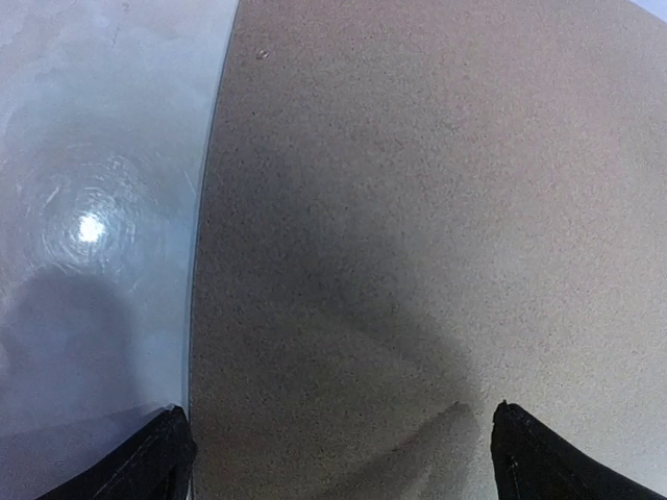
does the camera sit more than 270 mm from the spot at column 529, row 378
no

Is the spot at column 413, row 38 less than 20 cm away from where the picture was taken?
yes

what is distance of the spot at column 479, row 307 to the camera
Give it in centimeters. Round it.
roughly 11 cm

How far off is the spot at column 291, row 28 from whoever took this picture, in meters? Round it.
roughly 0.12 m

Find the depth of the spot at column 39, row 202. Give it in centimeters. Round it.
roughly 7 cm

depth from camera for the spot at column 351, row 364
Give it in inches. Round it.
roughly 4 in

